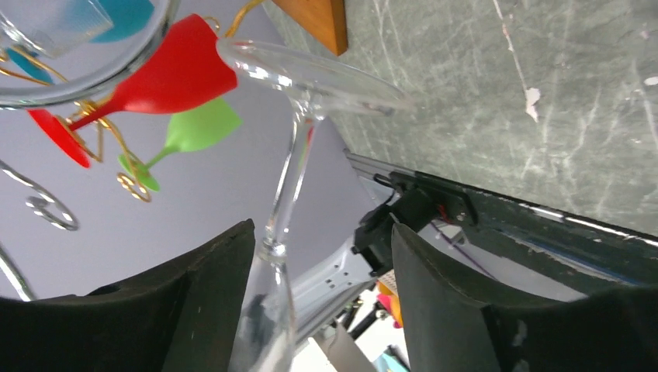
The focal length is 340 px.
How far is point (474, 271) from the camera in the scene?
0.088m

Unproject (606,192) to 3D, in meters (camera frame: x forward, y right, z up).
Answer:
(0.270, 0.220, -0.007)

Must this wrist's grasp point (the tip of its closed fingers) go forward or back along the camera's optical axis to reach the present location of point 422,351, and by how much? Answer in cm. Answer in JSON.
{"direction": "back", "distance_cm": 5.2}

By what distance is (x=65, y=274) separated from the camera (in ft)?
2.098

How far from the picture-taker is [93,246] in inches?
25.48

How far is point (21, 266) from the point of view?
61.2 cm

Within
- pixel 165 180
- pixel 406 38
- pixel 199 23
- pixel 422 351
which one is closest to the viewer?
pixel 422 351

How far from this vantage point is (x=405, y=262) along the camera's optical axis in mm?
119

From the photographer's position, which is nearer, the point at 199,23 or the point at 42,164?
the point at 199,23

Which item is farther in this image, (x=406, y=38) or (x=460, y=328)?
(x=406, y=38)

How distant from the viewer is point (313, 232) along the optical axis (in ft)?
2.701

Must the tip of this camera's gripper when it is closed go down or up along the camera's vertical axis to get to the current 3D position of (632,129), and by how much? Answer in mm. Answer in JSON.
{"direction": "up", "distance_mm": 56}

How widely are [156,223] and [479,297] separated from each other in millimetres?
733

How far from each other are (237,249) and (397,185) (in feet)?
1.691

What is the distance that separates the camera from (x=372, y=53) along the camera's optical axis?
0.428 metres

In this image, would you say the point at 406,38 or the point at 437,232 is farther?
the point at 437,232

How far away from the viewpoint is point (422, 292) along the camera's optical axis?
96mm

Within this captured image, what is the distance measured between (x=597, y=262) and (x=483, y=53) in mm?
236

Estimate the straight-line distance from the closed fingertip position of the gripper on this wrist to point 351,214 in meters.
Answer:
0.709

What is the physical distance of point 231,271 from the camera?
115 millimetres

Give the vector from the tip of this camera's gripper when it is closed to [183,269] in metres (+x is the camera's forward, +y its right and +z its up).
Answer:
(-0.061, -0.034, -0.004)

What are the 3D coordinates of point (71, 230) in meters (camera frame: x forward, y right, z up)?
(0.628, -0.497, -0.087)

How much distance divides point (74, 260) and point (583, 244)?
815 mm

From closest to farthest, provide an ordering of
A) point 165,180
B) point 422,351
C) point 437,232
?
point 422,351 < point 437,232 < point 165,180

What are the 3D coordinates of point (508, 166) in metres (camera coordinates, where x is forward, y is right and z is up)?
(0.350, 0.182, 0.019)

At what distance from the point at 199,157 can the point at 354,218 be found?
1.296ft

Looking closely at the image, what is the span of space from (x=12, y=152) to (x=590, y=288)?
0.875m
